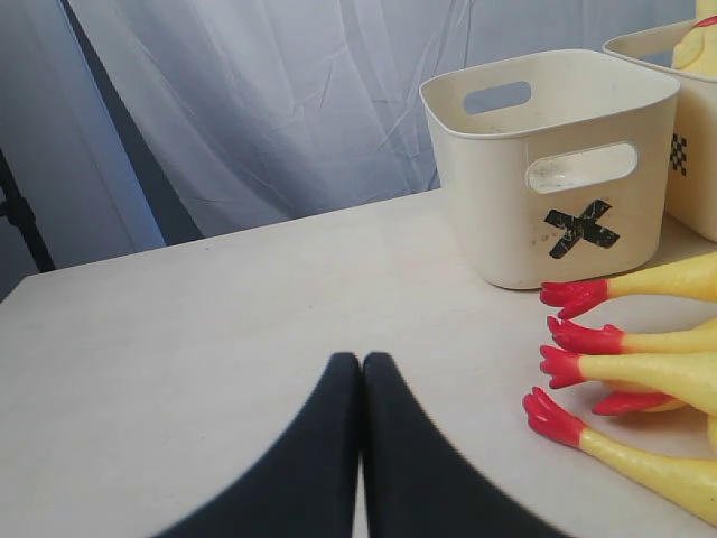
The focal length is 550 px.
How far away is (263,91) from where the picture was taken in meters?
0.805

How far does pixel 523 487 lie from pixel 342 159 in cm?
60.8

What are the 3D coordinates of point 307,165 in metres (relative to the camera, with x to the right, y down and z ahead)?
(-0.078, -0.123, 0.865)

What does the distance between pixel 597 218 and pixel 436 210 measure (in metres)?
0.236

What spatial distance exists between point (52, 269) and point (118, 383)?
428 mm

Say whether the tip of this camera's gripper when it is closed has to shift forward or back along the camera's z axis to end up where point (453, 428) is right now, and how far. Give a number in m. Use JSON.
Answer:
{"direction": "forward", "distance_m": 0.239}

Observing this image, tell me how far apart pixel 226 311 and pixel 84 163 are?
0.620 metres

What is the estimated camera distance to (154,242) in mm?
1051

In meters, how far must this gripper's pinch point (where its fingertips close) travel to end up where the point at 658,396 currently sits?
0.245

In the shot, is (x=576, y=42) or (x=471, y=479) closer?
(x=471, y=479)

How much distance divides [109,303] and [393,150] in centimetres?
44.5

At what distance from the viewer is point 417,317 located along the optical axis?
0.469m

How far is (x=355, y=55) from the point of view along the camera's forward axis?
76.0 cm

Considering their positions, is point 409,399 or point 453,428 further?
point 453,428

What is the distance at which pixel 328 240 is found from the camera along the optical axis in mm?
632

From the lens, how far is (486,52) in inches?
29.67

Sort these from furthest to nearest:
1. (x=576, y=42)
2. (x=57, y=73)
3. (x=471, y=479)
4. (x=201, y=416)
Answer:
(x=57, y=73) → (x=576, y=42) → (x=201, y=416) → (x=471, y=479)

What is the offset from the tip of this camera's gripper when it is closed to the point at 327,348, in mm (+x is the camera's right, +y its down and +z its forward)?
(-26, 55, 339)

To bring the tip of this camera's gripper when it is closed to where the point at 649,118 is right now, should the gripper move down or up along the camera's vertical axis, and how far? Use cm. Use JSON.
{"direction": "up", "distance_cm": 12.0}

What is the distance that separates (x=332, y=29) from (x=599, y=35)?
36.0cm

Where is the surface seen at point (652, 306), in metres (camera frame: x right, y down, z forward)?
(0.225, 0.048, 0.424)

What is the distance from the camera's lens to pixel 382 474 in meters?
0.073

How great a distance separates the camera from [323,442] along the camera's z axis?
80 mm

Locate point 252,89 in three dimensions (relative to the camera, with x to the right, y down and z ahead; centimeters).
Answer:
(-15.2, -22.5, 80.6)

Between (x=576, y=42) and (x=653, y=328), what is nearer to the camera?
(x=653, y=328)

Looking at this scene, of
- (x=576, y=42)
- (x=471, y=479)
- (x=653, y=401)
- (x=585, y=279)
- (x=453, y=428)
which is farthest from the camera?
(x=576, y=42)

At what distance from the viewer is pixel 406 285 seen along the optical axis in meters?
0.518
